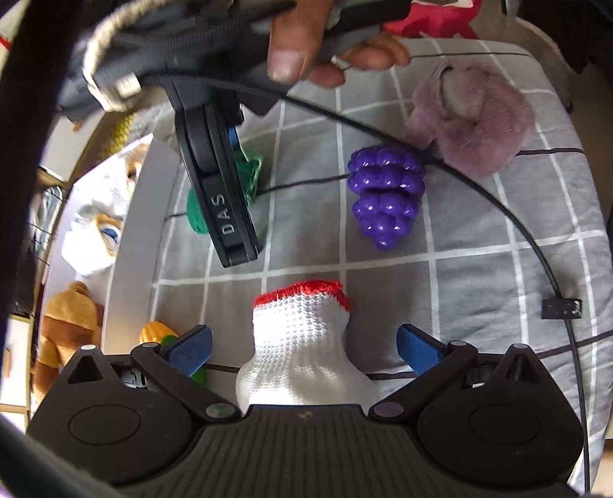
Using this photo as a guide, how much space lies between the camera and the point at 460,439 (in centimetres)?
4.6

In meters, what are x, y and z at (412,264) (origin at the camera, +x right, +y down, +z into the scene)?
(0.088, 0.000, 0.219)

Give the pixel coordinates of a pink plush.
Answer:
(471, 119)

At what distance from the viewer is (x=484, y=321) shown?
18.2 centimetres

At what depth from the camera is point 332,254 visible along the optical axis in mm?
249

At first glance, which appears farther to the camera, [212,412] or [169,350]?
[169,350]

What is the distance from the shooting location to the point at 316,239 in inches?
10.22

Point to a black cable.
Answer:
[498,207]

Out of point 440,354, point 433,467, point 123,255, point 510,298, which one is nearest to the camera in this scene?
point 433,467

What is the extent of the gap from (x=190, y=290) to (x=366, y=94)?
300 millimetres

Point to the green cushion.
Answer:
[251,180]

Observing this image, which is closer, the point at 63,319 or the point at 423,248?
the point at 423,248

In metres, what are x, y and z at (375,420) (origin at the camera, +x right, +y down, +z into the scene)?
(0.017, 0.036, 0.058)

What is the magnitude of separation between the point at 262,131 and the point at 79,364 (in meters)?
0.331

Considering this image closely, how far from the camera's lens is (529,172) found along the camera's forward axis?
0.189 m

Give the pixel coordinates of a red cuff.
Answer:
(302, 289)

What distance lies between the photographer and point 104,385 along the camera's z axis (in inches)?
2.37

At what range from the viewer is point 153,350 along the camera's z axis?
91 mm

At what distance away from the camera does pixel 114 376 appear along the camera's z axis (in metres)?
0.068

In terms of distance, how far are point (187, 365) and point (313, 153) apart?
247 millimetres

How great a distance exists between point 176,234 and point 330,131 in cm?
22.7
